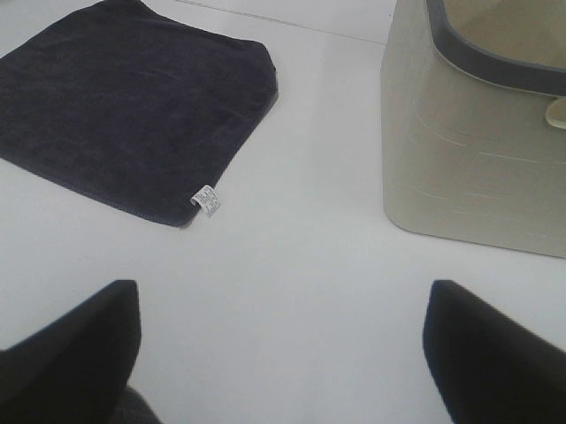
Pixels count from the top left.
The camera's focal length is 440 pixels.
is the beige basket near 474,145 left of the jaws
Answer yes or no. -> No
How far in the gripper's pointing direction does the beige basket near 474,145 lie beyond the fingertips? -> Approximately 23.3 centimetres
